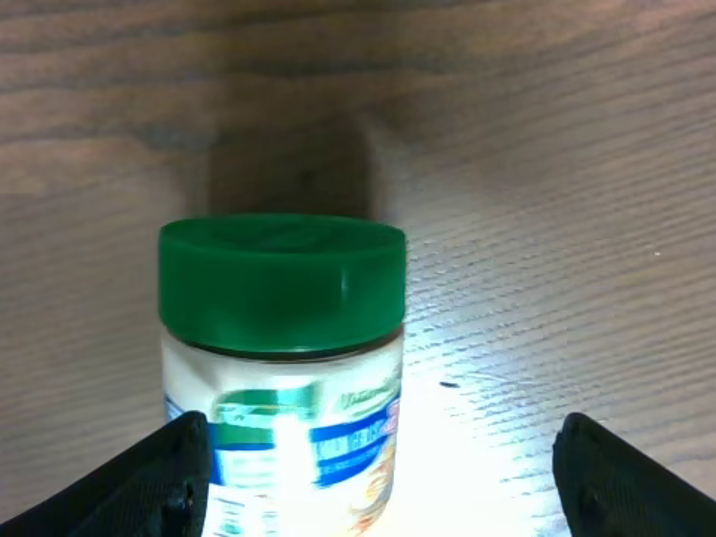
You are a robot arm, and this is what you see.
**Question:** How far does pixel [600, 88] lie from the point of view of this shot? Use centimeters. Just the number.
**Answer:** 15.7

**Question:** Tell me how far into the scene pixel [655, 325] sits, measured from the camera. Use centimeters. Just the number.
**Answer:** 17.8

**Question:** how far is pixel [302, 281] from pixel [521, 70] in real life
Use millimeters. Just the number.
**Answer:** 104

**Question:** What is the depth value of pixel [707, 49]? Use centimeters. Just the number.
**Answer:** 15.4

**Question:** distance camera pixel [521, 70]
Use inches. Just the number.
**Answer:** 6.1

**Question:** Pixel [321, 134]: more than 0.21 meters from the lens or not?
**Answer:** no

